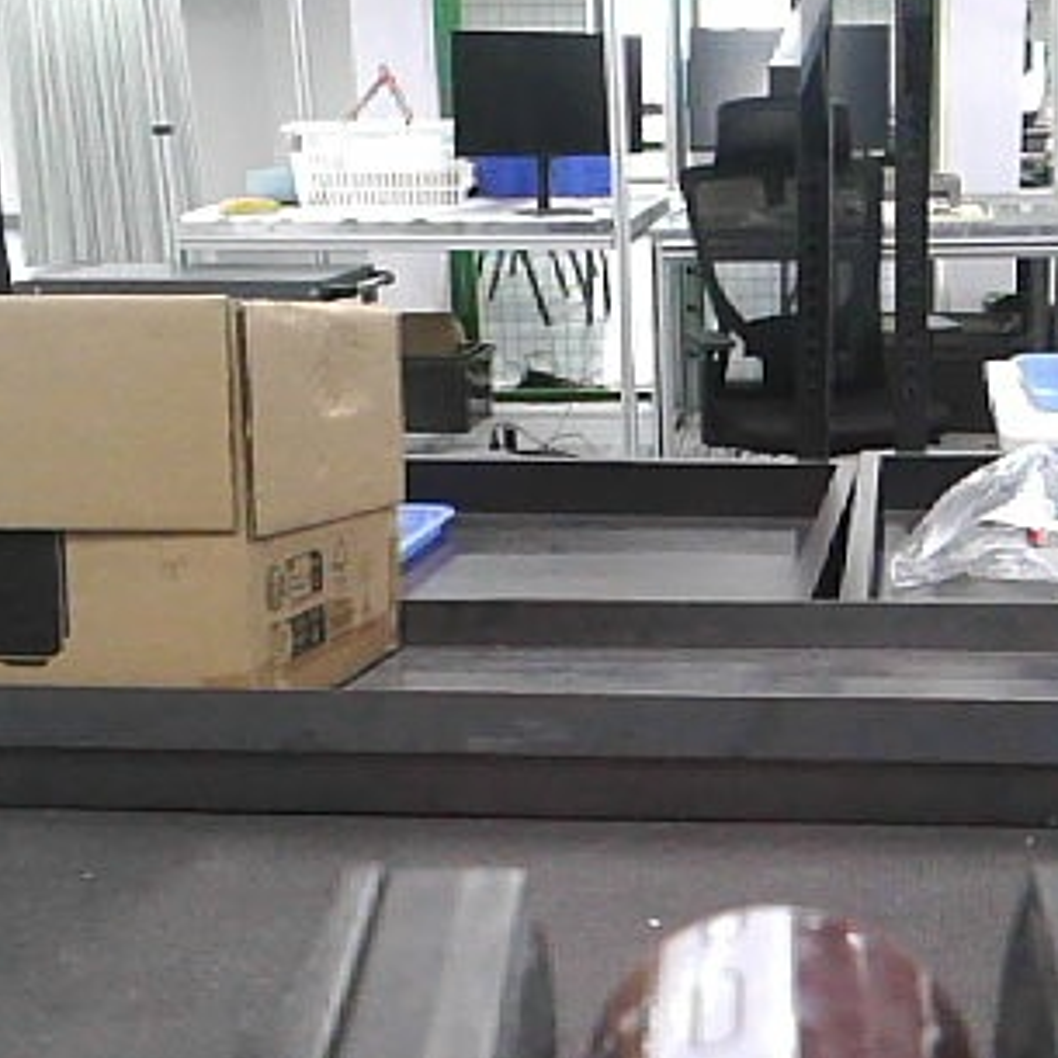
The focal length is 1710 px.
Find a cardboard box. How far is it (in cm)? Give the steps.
Pixel: (60, 494)
Opposite edges: (32, 300), (32, 681)
Size in the image = 681 - 300 = 381 px
Real size ~ 21.8 cm
Depth = focal length * real size / size in the image = 1710 * 21.8 / 381 = 97.8 cm
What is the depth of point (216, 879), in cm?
89.6
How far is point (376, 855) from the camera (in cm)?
91.4
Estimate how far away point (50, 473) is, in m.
0.954
